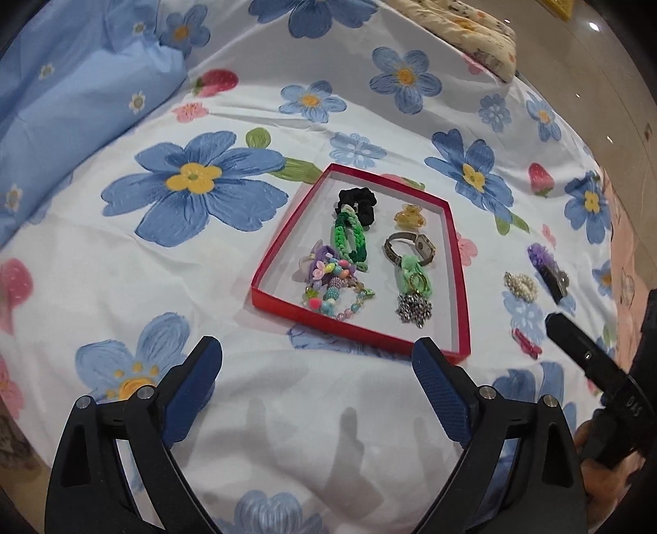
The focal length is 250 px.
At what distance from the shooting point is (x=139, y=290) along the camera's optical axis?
0.647ft

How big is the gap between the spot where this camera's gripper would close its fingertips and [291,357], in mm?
47

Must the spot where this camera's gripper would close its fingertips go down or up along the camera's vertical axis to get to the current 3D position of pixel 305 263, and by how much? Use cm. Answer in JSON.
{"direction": "up", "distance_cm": 4.2}

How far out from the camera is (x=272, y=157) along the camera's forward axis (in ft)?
1.280

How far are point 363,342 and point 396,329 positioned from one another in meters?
0.044

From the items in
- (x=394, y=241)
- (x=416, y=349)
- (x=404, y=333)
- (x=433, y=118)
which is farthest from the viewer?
(x=433, y=118)

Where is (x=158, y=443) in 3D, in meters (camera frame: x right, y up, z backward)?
(-0.043, -0.047, -0.046)

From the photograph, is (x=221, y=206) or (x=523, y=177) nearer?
(x=221, y=206)

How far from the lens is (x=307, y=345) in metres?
0.207

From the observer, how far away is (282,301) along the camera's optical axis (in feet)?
0.692

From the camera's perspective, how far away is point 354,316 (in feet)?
0.795

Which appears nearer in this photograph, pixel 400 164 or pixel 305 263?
pixel 305 263

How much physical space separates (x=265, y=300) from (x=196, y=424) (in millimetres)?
122

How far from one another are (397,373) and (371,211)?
231mm

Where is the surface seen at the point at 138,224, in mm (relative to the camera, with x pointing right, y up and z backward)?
(-220, 56, -253)

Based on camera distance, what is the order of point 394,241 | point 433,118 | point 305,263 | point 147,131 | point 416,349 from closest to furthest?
1. point 416,349
2. point 305,263
3. point 394,241
4. point 147,131
5. point 433,118

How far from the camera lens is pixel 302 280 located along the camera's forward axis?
26.1 centimetres

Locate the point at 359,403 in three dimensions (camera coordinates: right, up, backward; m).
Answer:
(0.029, -0.090, -0.153)

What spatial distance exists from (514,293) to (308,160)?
41.6 cm

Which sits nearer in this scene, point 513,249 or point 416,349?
point 416,349

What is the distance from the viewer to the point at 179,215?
0.279 metres

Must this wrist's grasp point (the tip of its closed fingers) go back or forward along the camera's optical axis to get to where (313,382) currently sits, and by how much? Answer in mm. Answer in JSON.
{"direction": "forward", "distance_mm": 25}

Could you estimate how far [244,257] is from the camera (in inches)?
10.24

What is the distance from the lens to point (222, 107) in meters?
0.442

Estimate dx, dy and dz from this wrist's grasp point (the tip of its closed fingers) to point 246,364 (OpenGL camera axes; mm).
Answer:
(-45, -26, -22)

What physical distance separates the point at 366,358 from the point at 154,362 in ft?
0.529

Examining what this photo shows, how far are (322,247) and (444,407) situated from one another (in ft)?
0.718
